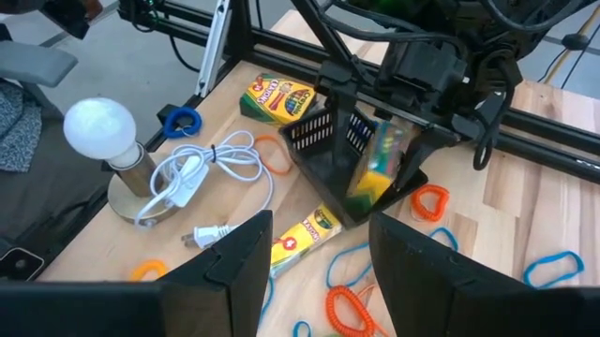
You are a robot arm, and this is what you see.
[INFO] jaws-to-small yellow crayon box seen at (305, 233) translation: left by 0.3 centimeters, down by 12.9 centimeters and forward by 19.6 centimeters
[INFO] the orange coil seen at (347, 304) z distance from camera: 31.9 centimeters
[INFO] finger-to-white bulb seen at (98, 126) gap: 25.3 centimeters
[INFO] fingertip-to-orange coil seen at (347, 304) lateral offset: right by 4.1 centimeters
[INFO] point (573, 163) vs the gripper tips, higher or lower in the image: higher
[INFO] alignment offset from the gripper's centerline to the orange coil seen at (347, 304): right by 4.1 centimeters and down by 18.9 centimeters
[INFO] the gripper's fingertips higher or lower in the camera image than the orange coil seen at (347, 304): higher
